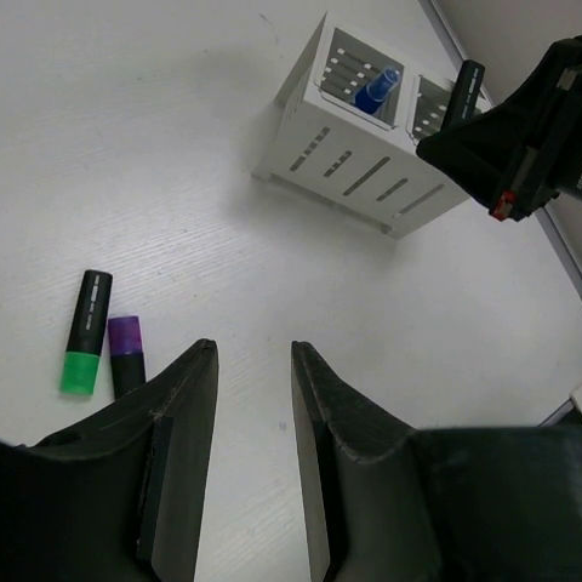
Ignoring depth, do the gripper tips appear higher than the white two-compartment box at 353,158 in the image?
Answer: no
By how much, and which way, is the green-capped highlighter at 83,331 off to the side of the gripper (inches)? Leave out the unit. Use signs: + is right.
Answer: -5.8
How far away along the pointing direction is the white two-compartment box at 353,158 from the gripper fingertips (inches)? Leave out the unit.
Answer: 11.6
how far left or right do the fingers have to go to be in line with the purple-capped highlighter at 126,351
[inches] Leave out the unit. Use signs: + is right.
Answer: -4.5
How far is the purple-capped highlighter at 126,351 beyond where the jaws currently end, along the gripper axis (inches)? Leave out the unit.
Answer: 5.3
